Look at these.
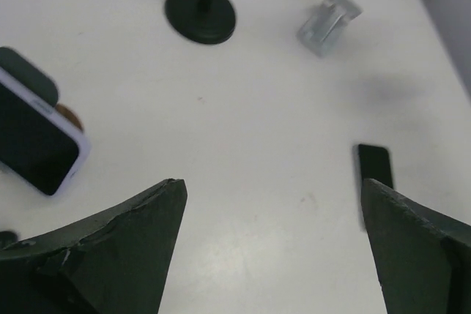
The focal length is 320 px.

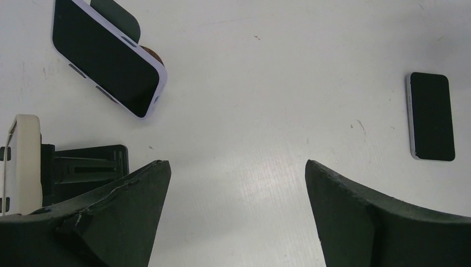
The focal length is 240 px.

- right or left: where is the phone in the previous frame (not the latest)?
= left
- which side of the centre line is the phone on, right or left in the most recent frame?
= right
